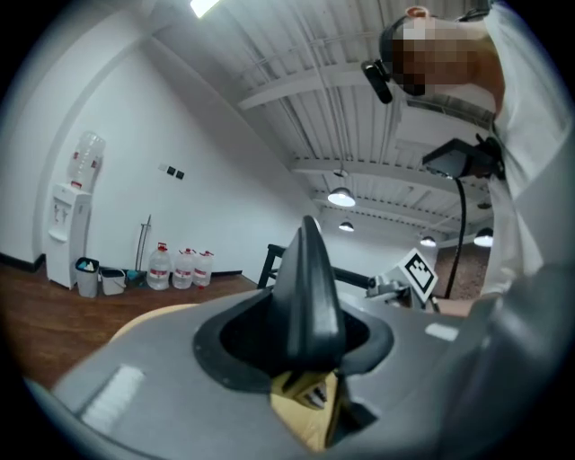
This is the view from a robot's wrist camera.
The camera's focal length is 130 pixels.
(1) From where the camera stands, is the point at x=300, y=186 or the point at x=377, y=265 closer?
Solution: the point at x=300, y=186
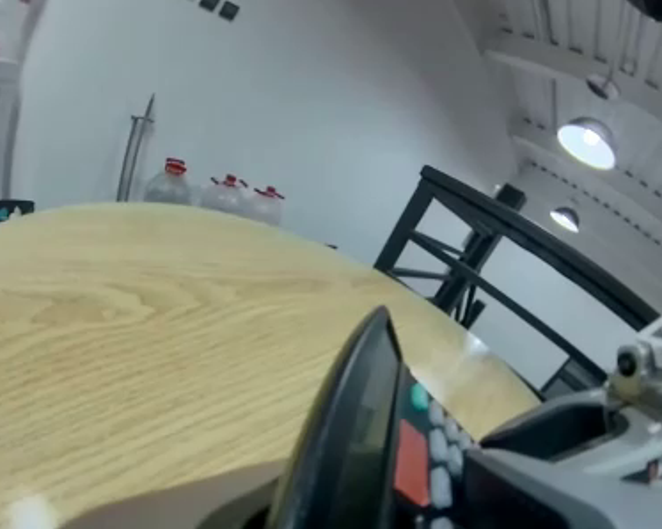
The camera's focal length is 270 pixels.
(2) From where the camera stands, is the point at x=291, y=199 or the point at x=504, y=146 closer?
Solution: the point at x=291, y=199
